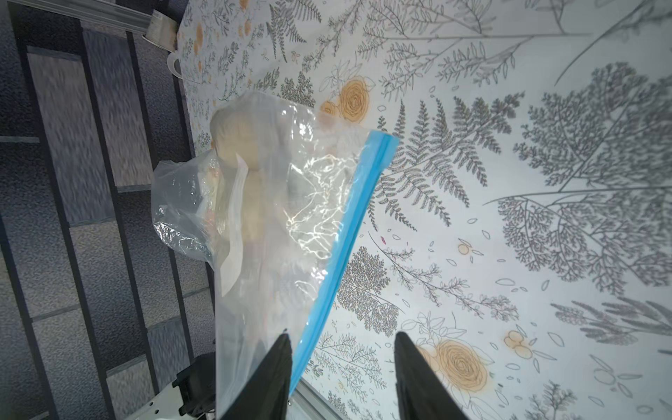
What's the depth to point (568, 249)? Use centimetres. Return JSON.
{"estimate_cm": 13.5}
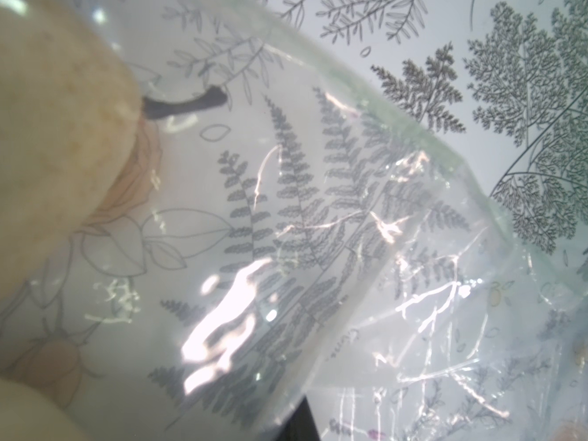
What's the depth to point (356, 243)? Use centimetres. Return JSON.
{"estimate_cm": 10.7}
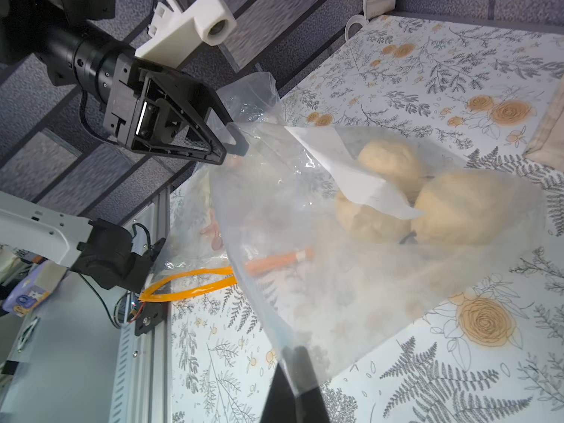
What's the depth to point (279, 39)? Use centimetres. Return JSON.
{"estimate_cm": 63.7}
